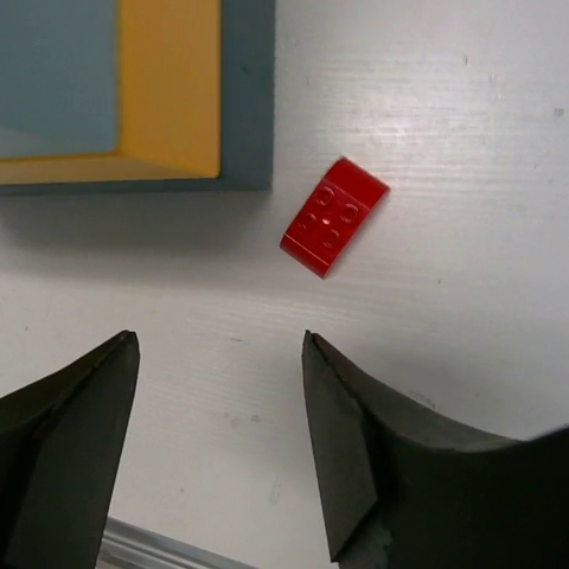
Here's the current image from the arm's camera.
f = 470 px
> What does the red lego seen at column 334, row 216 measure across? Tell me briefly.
The red lego seen at column 334, row 216 has a width of 3.2 cm.
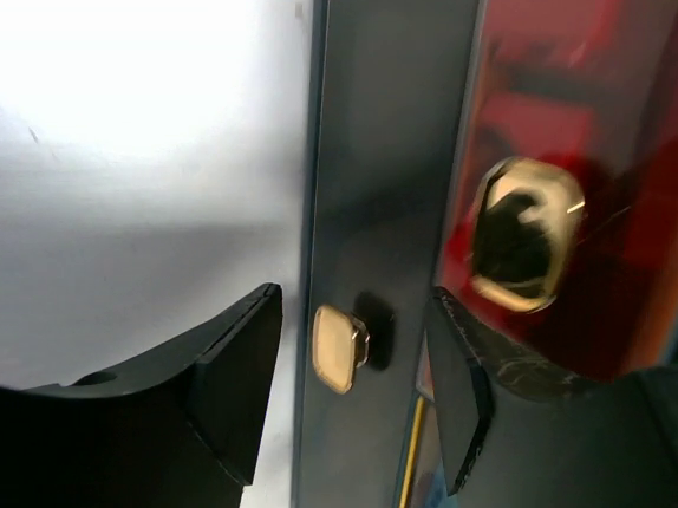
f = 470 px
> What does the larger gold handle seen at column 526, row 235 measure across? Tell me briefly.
The larger gold handle seen at column 526, row 235 has a width of 3.0 cm.
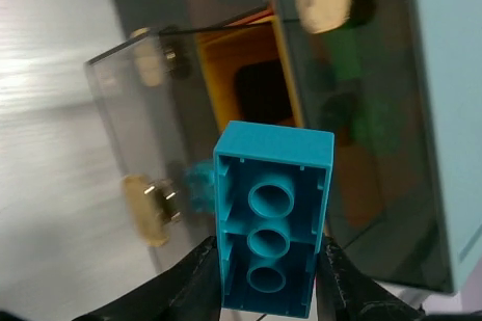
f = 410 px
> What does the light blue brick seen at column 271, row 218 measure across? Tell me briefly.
The light blue brick seen at column 271, row 218 has a width of 3.2 cm.
